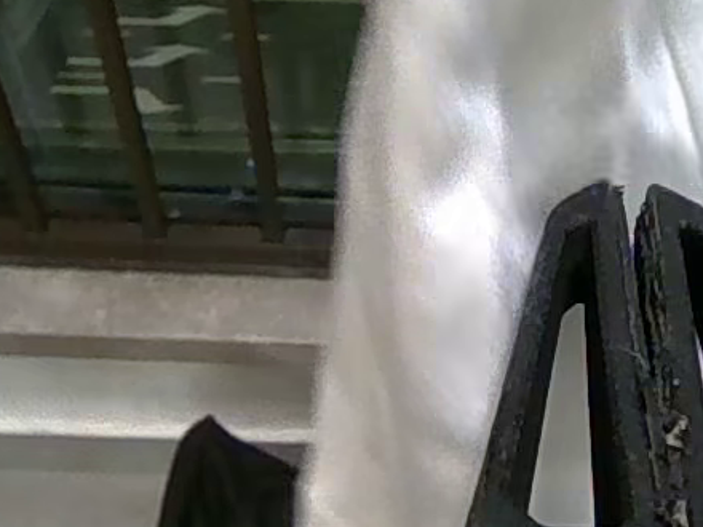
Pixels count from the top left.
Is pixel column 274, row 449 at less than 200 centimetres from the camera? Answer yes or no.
yes
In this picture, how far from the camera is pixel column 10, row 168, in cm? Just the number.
111.2
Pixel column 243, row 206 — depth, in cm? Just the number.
113.6
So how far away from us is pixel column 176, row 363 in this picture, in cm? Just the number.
118.6
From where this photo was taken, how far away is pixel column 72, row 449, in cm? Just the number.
129.8
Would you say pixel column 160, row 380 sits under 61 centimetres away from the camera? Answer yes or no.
no
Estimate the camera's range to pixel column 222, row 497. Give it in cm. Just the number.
89.1
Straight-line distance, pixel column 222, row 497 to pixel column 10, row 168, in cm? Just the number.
43.0
